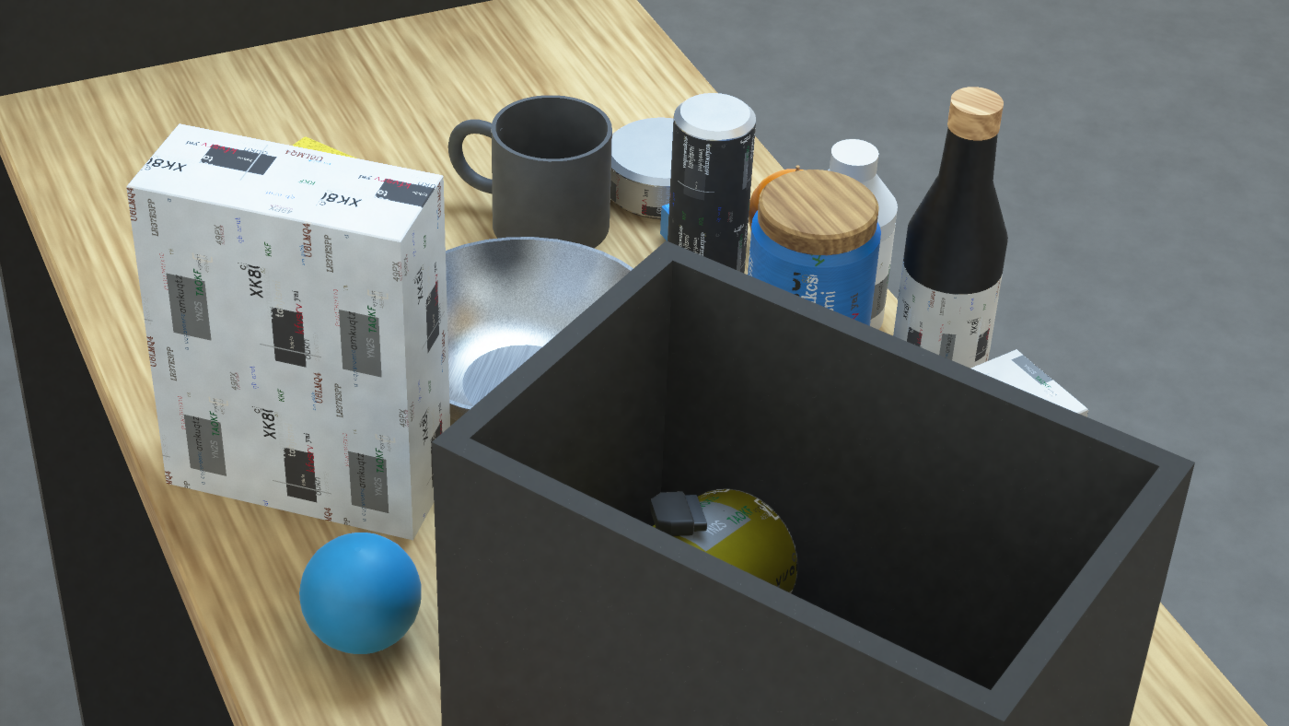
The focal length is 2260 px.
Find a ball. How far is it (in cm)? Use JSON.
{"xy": [360, 593], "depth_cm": 121.0}
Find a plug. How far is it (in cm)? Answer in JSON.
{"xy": [678, 513], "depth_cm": 113.9}
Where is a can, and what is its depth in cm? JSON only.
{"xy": [712, 177], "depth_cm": 145.0}
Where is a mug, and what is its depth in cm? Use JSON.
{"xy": [544, 184], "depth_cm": 150.7}
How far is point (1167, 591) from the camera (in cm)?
255.4
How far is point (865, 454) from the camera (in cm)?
117.2
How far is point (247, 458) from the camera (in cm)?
132.2
